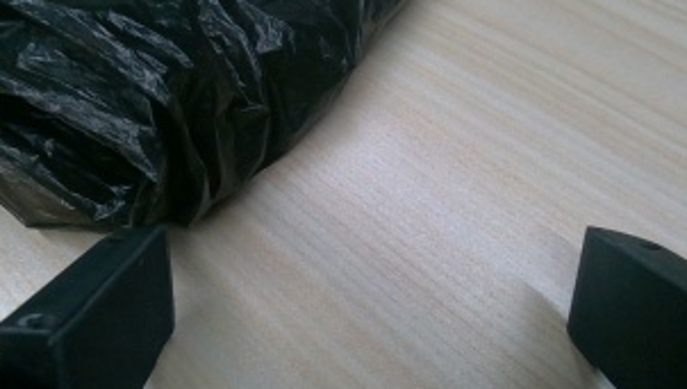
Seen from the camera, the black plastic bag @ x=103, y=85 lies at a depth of 86 millimetres.
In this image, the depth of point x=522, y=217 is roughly 118 millimetres.
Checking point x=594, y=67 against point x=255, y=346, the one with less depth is point x=255, y=346.
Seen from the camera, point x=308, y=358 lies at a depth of 100 millimetres.
